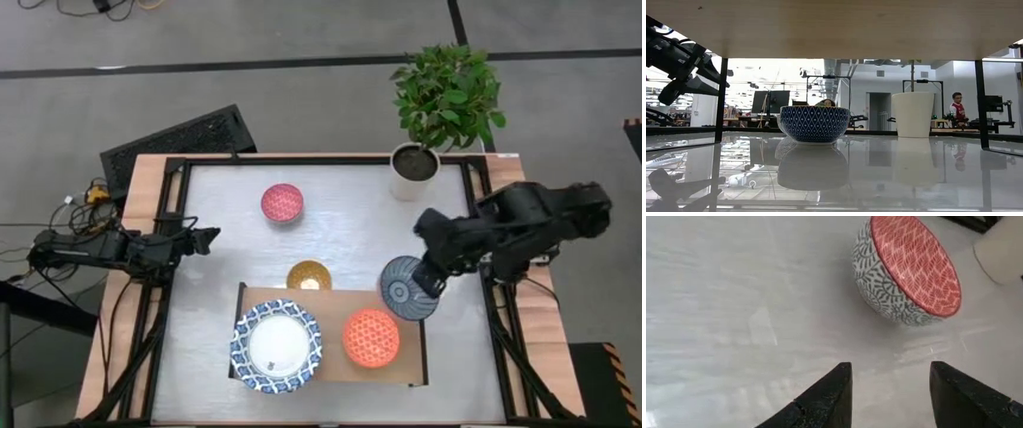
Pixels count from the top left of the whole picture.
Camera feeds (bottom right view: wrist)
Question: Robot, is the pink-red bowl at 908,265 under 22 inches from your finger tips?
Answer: yes

